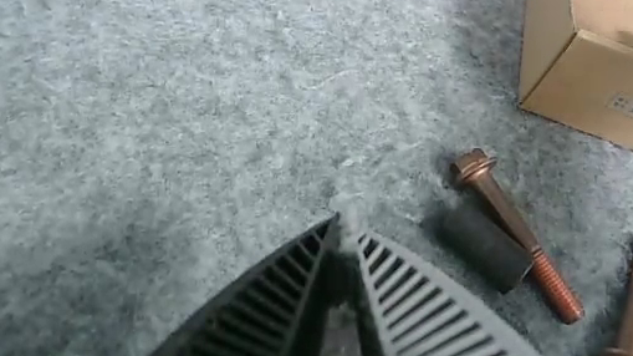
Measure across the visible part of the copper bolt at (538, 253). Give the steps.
Physical span ≈ 7.3 cm
Opposite edges: (462, 155), (583, 310)
Span in pixels = sqrt((583 - 462)^2 + (310 - 155)^2) = 197 px
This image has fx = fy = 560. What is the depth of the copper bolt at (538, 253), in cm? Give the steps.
Depth = focal length * physical span / span in pixels = 560 * 7.3 / 197 = 20.8 cm
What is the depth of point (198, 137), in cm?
20.9
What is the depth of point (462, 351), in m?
0.086
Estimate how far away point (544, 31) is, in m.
0.268
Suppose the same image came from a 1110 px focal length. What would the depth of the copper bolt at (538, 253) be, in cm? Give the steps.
Depth = focal length * physical span / span in pixels = 1110 * 7.3 / 197 = 41.1 cm
